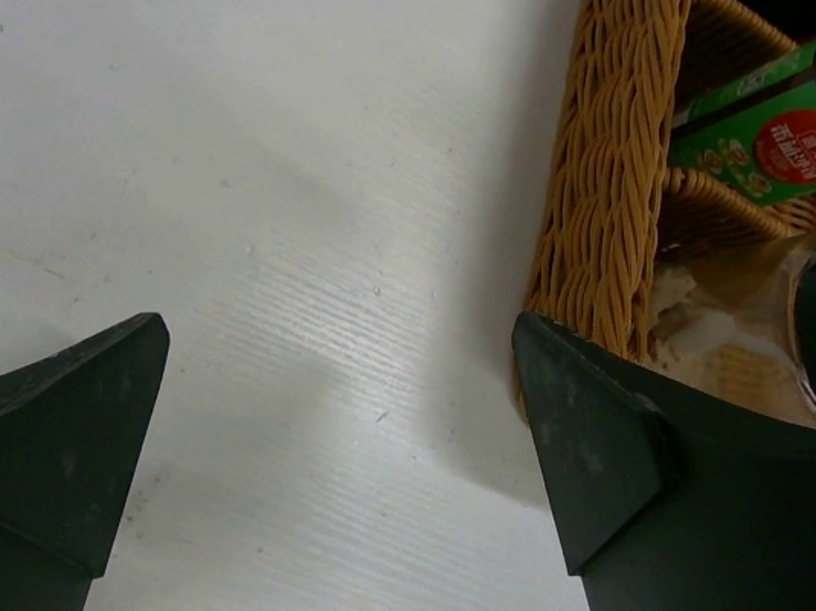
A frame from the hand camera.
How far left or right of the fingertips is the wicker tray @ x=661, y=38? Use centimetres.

12 centimetres to the right

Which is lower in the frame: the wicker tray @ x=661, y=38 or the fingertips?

The fingertips

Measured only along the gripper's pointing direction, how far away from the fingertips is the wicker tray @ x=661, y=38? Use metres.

Approx. 0.12 metres

